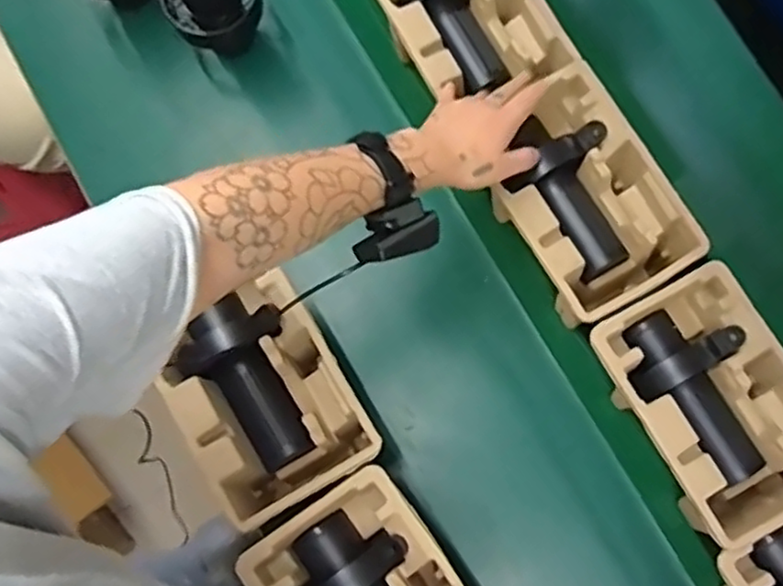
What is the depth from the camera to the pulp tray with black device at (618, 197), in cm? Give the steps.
Opposite edges: (550, 74), (682, 269)
Actual size across the line of sight: about 23.5 cm
Size in pixels = sqrt((682 - 550)^2 + (269 - 74)^2) = 235 px
Focal length: about 670 px
Depth = focal length * actual size / size in pixels = 670 * 23.5 / 235 = 67.0 cm
